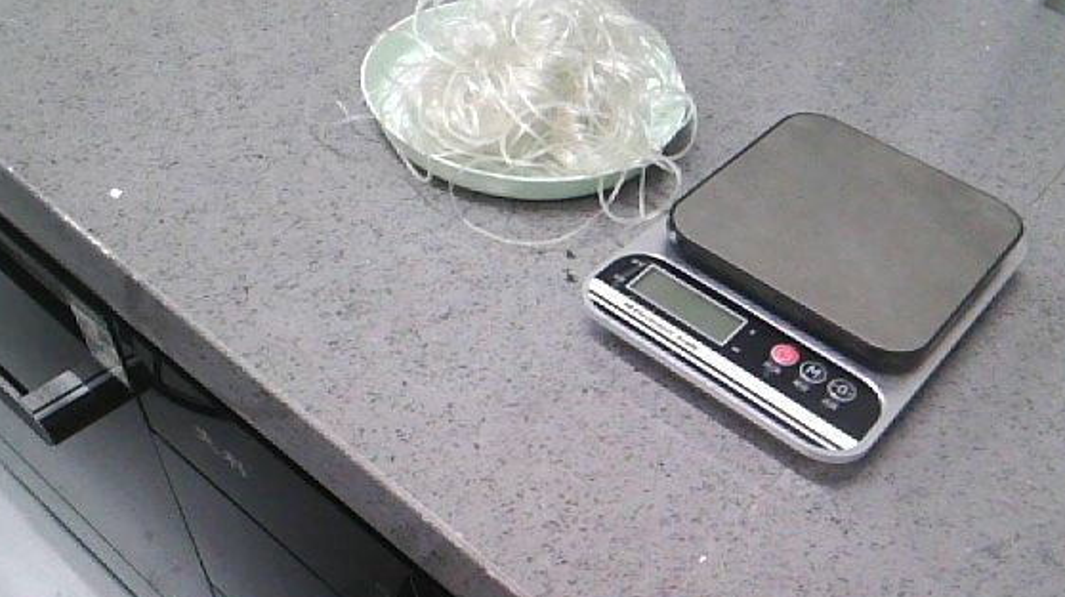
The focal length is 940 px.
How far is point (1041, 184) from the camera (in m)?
0.558
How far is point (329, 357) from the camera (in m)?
0.418
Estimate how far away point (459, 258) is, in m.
0.468
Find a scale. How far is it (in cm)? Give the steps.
Location: (812, 281)
Edge pixels: (692, 189), (944, 358)
Size in the image = √((944 − 692)² + (358 − 189)²) = 303 px
True size ≈ 14.2 cm
Distance = focal length × true size / size in the image = 940 × 14.2 / 303 = 44.1 cm
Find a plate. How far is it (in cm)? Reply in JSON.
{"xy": [396, 46], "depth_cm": 55.6}
